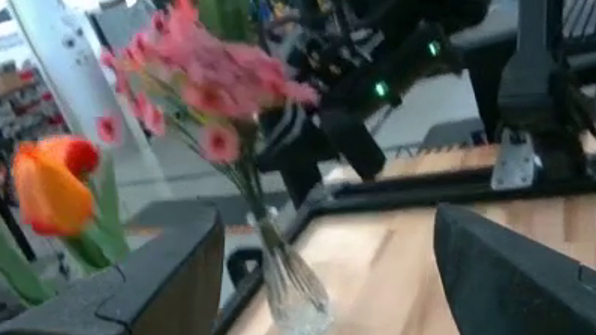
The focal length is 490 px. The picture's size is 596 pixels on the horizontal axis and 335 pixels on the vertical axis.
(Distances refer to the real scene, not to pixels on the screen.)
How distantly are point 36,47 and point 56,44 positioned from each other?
0.623 feet

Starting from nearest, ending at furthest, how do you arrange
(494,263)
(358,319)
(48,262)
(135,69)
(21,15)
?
1. (494,263)
2. (135,69)
3. (358,319)
4. (48,262)
5. (21,15)

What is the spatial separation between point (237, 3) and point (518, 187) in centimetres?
44.2

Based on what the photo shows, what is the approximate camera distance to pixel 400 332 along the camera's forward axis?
50.1 cm

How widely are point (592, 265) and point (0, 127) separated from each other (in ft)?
10.431

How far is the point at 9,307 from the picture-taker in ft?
9.267

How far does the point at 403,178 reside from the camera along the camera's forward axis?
0.780 m

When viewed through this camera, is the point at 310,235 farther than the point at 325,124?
Yes

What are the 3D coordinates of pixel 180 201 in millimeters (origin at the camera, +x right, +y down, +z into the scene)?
(-910, 256, 3753)

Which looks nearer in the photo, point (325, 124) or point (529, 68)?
point (325, 124)

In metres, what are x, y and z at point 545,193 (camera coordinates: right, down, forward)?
(0.312, 0.032, 0.618)

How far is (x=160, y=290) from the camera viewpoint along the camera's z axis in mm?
68

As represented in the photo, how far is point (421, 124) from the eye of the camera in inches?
126.85

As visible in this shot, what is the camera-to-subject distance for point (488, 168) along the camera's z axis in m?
0.708

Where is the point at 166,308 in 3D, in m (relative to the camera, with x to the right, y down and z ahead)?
(-0.019, 0.020, 0.070)

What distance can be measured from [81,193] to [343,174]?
2.243 feet

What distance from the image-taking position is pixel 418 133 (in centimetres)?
308.6

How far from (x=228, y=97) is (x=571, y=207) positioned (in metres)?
0.445

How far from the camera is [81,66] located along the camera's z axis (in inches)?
201.53

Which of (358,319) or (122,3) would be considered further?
(122,3)

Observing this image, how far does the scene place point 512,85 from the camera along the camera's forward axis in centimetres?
58.0

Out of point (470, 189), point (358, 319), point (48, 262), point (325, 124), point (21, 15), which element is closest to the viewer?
point (325, 124)

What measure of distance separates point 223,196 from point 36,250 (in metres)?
1.338
